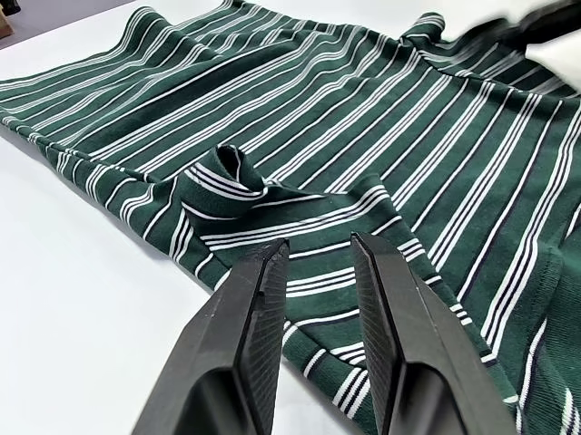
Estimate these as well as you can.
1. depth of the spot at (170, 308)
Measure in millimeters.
around 159 millimeters
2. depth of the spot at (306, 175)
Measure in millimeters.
around 220 millimeters
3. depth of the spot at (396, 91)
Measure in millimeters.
around 285 millimeters
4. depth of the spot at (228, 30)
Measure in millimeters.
around 381 millimeters
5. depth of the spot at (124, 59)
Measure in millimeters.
around 331 millimeters
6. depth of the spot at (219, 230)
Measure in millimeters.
around 174 millimeters
